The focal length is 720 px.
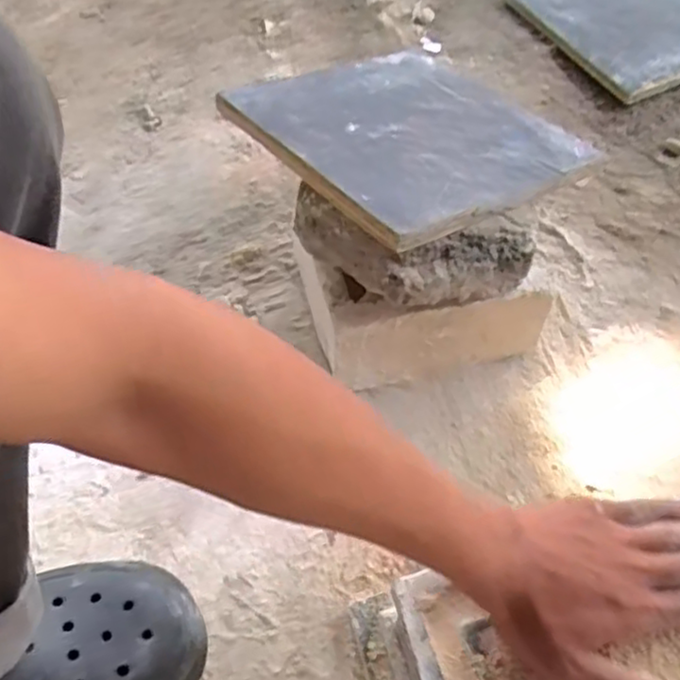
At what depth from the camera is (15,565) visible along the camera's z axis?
39.7cm

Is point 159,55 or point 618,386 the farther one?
point 159,55

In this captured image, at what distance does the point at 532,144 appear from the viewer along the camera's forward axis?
633mm

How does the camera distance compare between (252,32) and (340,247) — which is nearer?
(340,247)

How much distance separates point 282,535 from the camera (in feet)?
1.927

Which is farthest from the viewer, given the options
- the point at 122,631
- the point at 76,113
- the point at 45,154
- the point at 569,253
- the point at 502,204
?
the point at 76,113

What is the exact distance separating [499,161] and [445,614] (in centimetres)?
36.6

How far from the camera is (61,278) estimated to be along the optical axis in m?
0.227

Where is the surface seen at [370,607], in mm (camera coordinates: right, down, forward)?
(23, 202, 544)

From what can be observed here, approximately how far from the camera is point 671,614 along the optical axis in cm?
40.9

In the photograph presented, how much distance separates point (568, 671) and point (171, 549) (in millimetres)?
315

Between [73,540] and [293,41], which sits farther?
[293,41]

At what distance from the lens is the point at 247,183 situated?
802 millimetres

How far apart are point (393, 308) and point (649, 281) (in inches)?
12.44

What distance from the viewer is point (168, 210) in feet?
2.575

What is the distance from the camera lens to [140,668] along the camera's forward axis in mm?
466

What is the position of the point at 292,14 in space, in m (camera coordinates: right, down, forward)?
(-0.065, -0.443, 0.979)

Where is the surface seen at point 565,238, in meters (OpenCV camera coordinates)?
(0.240, -0.108, 0.768)

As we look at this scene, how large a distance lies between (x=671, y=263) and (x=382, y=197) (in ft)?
1.227

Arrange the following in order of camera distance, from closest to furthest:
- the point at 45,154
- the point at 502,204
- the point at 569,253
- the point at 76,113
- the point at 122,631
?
the point at 45,154 → the point at 122,631 → the point at 502,204 → the point at 569,253 → the point at 76,113

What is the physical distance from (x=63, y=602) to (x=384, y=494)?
291mm

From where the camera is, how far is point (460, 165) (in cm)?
59.2

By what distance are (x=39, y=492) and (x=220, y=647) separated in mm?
199
